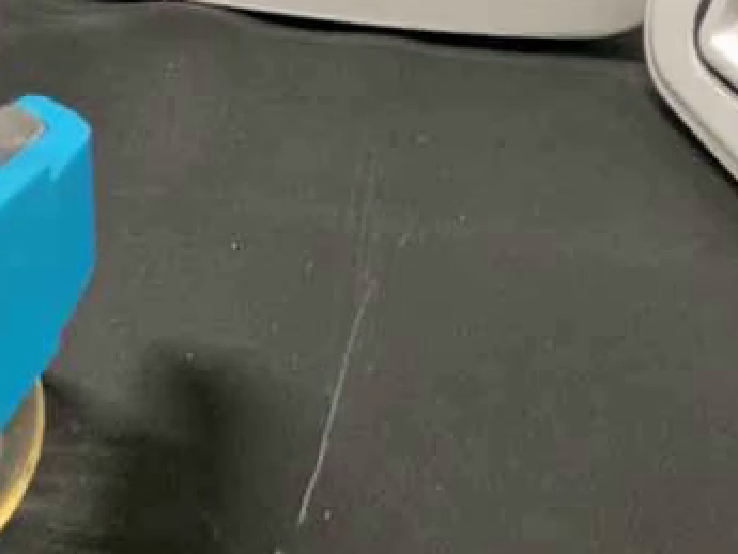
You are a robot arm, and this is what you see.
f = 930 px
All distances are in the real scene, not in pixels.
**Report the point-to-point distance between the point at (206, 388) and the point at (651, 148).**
Roughly 18.9 centimetres.

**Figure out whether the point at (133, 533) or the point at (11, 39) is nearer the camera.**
The point at (133, 533).

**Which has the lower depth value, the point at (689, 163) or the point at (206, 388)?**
The point at (206, 388) is nearer.

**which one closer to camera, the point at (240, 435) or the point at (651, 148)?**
It looks like the point at (240, 435) is nearer.

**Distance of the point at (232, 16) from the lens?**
Depth: 36.9 centimetres.

